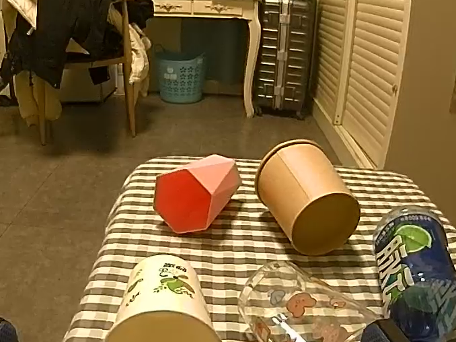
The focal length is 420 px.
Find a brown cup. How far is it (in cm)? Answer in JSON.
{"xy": [314, 208], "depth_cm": 35.5}
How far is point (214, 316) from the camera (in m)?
0.31
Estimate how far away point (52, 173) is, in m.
1.69
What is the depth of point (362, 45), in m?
1.64
